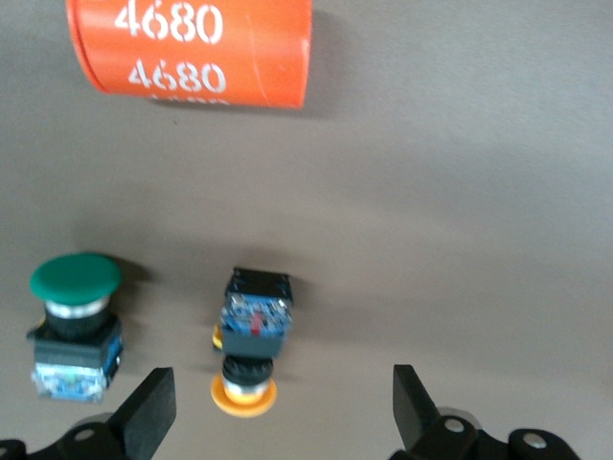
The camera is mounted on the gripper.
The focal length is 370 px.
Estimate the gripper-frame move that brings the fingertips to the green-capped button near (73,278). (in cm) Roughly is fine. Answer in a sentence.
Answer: The fingertips will meet the green-capped button near (73,278) after a gripper-frame move of 11 cm to the left, 4 cm up and 2 cm forward.
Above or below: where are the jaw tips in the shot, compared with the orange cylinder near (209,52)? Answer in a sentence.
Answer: In the shot, the jaw tips are below the orange cylinder near (209,52).
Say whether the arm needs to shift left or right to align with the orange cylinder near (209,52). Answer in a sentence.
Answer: To center on the orange cylinder near (209,52), the arm must translate left.
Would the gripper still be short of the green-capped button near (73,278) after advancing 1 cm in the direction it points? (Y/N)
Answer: Y.
